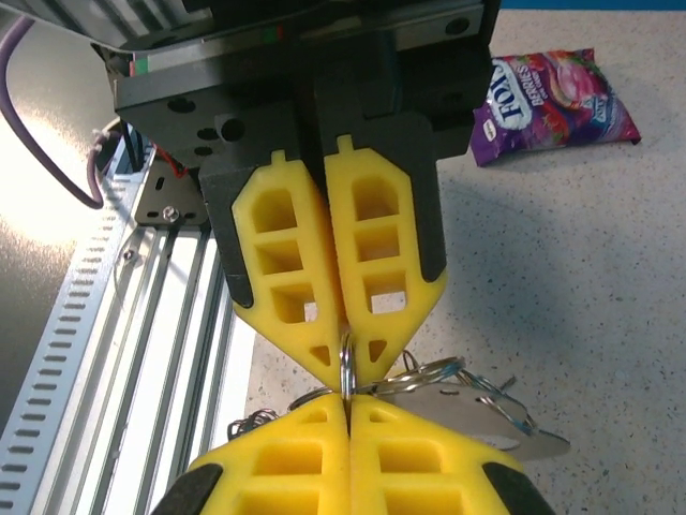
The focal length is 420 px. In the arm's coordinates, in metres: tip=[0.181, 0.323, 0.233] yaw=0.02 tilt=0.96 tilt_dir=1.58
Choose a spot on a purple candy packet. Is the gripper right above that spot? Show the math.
Purple candy packet: pixel (551, 99)
Going straight down, the gripper lands at: (346, 466)
Offset right in the picture ≈ 0.204 m
Offset up in the picture ≈ 0.320 m
Picture right, in the arm's axes = (cos(yaw), sin(yaw)) = (cos(0.02), sin(0.02)) = (1.000, 0.020)
Picture up, in the arm's axes = (-sin(yaw), cos(yaw)) = (-0.020, 1.000)
Move = offset right * picture right + offset up * picture up = 0.204 * (1.000, 0.020) + 0.320 * (-0.020, 1.000) = (0.198, 0.324) m
Target = tip + move = (0.181, 0.323) + (0.198, 0.324) = (0.379, 0.647) m
Length of the move = sqrt(0.198^2 + 0.324^2) = 0.380 m
Lined up (within 0.02 m)? 0.380 >= 0.02, so no
